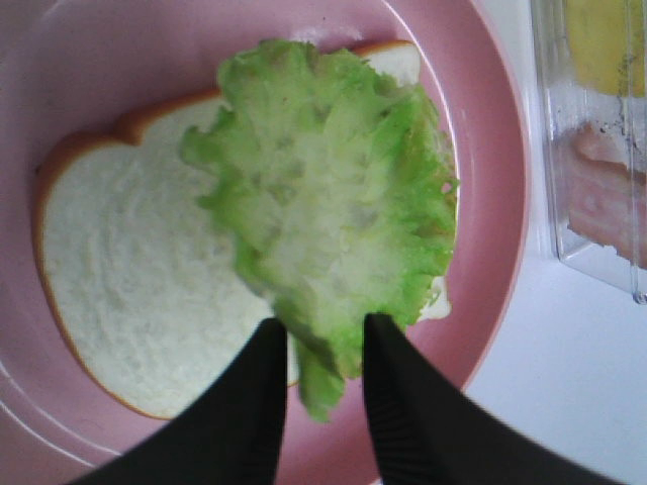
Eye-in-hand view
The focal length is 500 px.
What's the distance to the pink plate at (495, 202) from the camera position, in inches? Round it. 8 in or so.
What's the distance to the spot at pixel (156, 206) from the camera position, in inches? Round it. 6 in or so.
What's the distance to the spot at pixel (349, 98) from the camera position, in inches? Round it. 6 in or so.
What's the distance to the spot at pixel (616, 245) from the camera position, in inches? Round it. 9 in or so.
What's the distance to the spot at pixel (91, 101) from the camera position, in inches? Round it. 6 in or so.
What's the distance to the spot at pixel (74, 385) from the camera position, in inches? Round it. 6 in or so.
